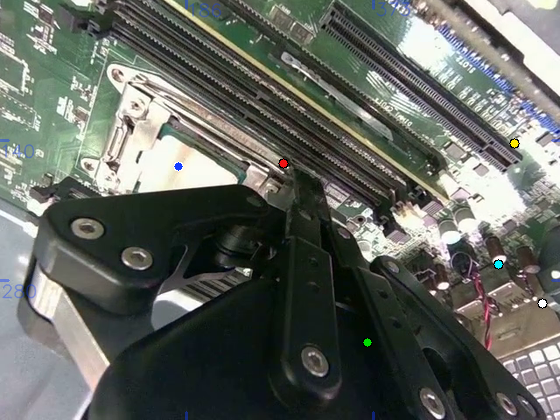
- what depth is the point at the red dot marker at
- Roughly 159 millimetres from the viewpoint.
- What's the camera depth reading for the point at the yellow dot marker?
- Roughly 136 millimetres from the viewpoint.
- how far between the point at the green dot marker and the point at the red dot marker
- About 96 millimetres apart.
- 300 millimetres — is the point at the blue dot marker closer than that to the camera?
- Yes
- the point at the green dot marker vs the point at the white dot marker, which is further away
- I think the point at the white dot marker.
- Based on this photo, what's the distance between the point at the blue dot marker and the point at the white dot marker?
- About 179 millimetres, straight-line.
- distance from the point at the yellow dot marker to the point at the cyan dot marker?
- Roughly 66 millimetres in a straight line.
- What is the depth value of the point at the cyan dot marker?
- 170 millimetres, roughly.
